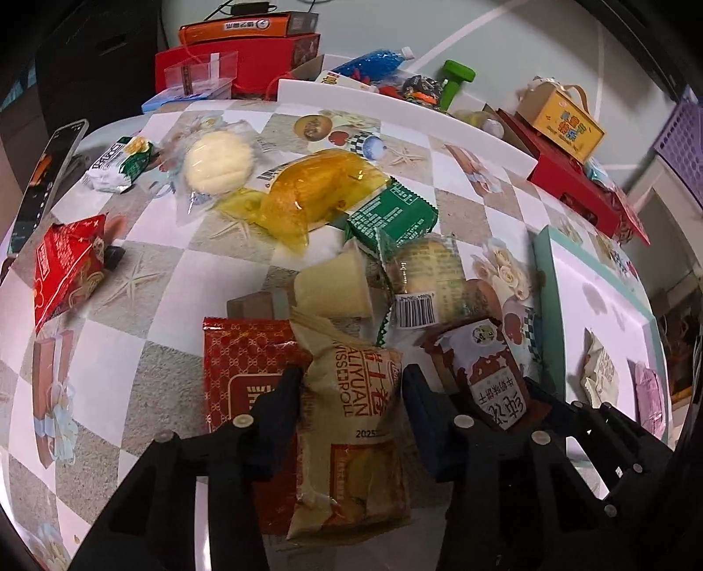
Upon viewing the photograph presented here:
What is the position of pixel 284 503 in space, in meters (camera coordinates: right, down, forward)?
(-0.028, 0.087, 0.090)

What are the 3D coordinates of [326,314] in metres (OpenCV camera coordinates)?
(-0.012, 0.006, 0.138)

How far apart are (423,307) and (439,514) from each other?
0.12 metres

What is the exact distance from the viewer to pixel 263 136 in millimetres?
228

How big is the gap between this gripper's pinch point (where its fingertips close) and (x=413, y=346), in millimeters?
48

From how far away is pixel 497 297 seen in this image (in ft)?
0.64

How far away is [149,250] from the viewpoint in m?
0.15

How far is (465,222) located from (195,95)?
1.430 feet

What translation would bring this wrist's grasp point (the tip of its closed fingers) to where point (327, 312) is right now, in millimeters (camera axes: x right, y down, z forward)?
(-11, -29, 6)

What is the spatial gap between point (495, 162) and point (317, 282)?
370 millimetres

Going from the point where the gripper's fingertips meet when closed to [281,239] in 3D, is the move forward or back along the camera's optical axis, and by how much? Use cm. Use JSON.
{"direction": "forward", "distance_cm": 3.2}

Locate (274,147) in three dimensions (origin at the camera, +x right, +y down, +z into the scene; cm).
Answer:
(-7.4, -15.1, 22.5)

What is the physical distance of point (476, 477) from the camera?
0.05 meters

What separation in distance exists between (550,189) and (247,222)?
20.82 inches

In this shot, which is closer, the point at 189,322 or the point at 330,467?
the point at 330,467

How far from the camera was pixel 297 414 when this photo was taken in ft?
0.33

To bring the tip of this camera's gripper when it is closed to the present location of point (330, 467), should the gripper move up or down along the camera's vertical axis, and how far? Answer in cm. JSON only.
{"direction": "down", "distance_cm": 2.5}

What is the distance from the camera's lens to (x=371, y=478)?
8.4 centimetres

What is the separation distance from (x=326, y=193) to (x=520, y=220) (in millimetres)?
235

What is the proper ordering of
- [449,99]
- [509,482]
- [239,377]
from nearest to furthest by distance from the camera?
1. [509,482]
2. [239,377]
3. [449,99]

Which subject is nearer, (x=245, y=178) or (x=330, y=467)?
(x=330, y=467)

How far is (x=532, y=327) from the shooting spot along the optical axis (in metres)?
0.19

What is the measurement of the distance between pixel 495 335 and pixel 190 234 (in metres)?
0.21

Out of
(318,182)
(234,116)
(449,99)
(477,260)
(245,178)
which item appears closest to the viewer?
(318,182)

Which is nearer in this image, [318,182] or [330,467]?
[330,467]

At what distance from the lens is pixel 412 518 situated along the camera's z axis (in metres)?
0.11

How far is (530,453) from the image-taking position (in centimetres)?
5.9
